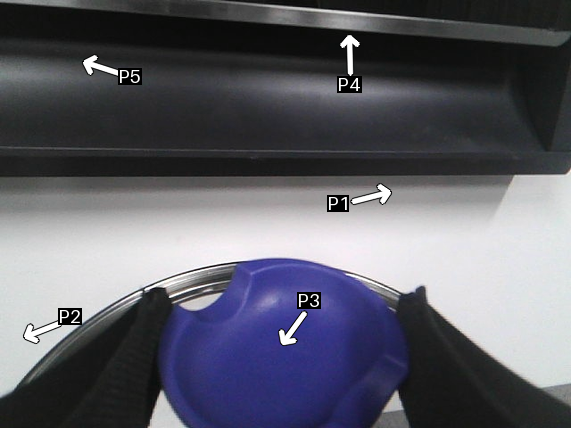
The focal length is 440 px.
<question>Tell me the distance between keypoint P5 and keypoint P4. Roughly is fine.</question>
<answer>That's roughly 22 cm.</answer>
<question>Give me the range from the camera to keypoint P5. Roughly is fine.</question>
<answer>34 cm from the camera.</answer>
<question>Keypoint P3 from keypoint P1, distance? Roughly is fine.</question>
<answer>About 37 cm.</answer>
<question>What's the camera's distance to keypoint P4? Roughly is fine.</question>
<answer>Its depth is about 40 cm.</answer>
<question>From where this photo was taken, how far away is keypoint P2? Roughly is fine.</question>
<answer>Keypoint P2 sits about 41 cm away.</answer>
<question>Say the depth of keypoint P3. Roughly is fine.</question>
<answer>I'd say 11 cm.</answer>
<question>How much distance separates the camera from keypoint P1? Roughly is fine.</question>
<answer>Depth: 46 cm.</answer>
